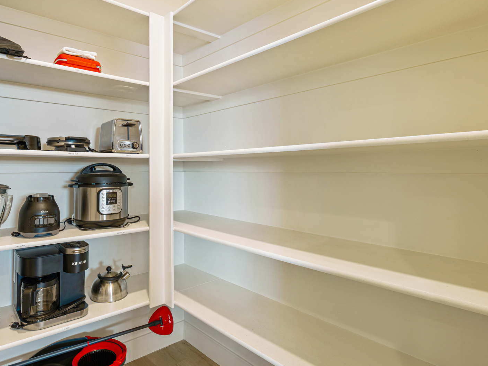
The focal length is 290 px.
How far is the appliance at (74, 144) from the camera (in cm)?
144.0
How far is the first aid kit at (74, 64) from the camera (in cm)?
139.9
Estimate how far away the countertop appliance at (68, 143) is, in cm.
144.0
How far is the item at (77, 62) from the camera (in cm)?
139.9
